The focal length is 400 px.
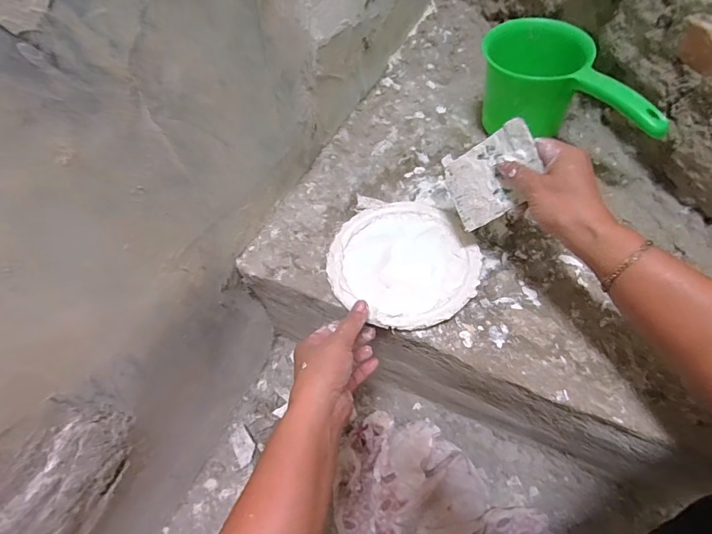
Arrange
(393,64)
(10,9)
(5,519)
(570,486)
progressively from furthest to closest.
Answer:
(393,64)
(570,486)
(5,519)
(10,9)

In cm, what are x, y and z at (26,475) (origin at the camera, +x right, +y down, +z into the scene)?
(-26.1, 16.8, 36.0)

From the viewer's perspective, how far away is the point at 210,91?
385 millimetres

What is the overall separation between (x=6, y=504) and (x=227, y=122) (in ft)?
1.196

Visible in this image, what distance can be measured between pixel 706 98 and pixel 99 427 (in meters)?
0.681

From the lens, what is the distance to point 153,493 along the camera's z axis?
1.711 ft

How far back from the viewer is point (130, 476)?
1.526 feet

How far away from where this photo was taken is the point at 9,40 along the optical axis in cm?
25.6

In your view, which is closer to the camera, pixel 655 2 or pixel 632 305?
pixel 632 305

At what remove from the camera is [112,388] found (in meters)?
0.404

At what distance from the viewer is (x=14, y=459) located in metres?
0.348

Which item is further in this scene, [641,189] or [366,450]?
[366,450]

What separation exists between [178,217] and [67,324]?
12.3cm

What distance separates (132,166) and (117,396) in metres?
0.218

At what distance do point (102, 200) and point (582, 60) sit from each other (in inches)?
21.16

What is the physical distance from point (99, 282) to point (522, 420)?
0.464 meters

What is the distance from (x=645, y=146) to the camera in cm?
47.4

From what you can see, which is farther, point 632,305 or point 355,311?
point 355,311

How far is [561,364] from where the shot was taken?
39.1cm

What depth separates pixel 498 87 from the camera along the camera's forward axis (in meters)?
0.527

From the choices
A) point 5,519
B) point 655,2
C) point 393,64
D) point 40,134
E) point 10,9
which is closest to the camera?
point 10,9

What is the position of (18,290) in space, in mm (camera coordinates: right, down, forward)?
(-228, 16, 308)

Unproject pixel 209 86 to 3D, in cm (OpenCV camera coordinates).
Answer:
(-12.8, -16.2, 38.2)
